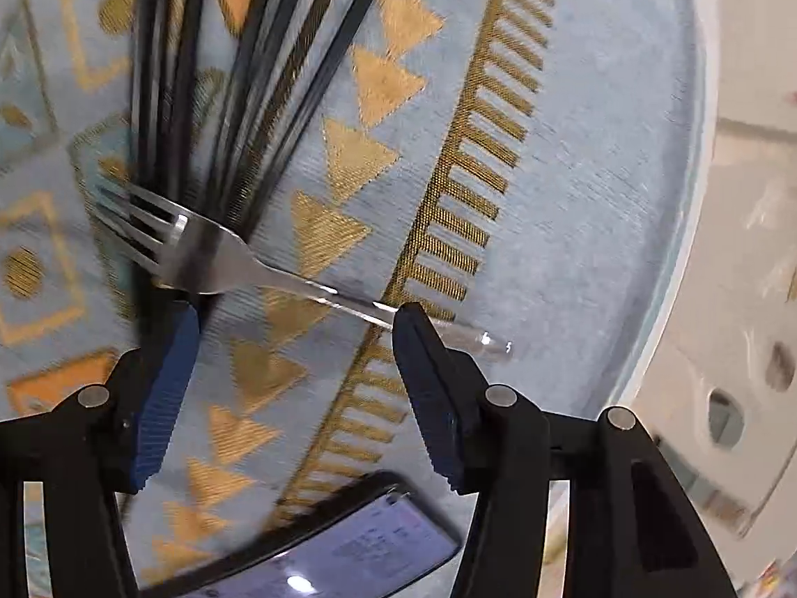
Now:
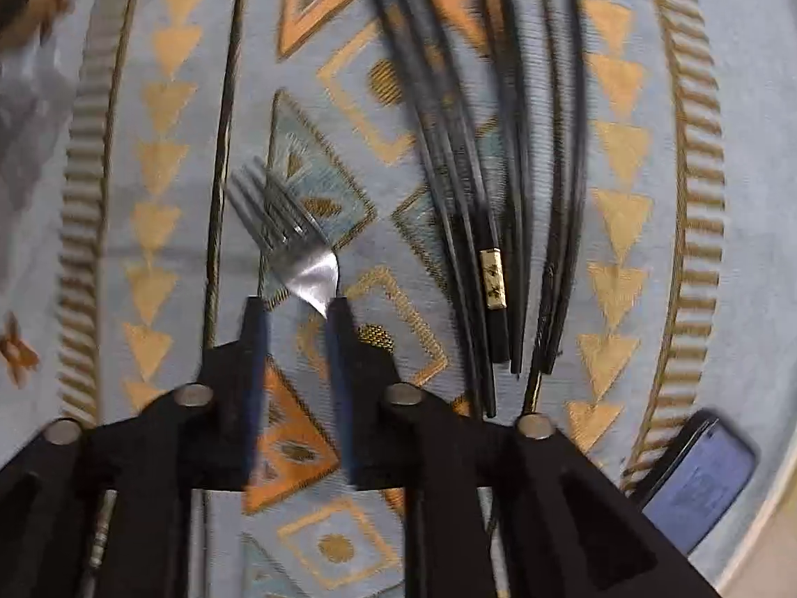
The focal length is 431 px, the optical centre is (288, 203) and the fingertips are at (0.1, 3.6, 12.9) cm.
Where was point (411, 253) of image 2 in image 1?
[76, 188]
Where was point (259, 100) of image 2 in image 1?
out of view
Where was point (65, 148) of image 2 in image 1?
out of view
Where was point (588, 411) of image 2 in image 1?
[233, 422]
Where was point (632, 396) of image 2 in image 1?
[292, 425]
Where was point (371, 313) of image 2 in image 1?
[29, 238]
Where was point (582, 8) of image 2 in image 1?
out of view
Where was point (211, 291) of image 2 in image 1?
out of view
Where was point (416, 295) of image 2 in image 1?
[70, 233]
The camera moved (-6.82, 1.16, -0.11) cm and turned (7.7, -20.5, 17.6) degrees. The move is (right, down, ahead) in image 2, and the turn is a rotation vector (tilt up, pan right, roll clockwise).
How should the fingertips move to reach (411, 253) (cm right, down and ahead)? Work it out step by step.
Same point in image 1: (76, 188)
Lens distortion: too large to triangulate
Depth by eye ≈ 16.4 cm
Right of the camera ≈ 4.8 cm
Down from the camera ≈ 2.0 cm
Offset = (right, down, depth) - fingertips = (4.8, 2.0, 16.4) - (0.1, 3.6, 12.9) = (4.7, -1.6, 3.5) cm
Between the fingers? no
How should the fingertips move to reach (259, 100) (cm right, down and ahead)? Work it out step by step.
Same point in image 1: out of view, so can't triangulate
Depth by eye ≈ 18.7 cm
Right of the camera = (x - centre x) * depth / focal length = (259 - 288) * 18.7 / 431 = -1.3 cm
Down from the camera = (y - centre y) * depth / focal length = (100 - 203) * 18.7 / 431 = -4.5 cm
Offset = (right, down, depth) - fingertips = (-1.3, -4.5, 18.7) - (0.1, 3.6, 12.9) = (-1.4, -8.1, 5.8) cm
Between the fingers? no
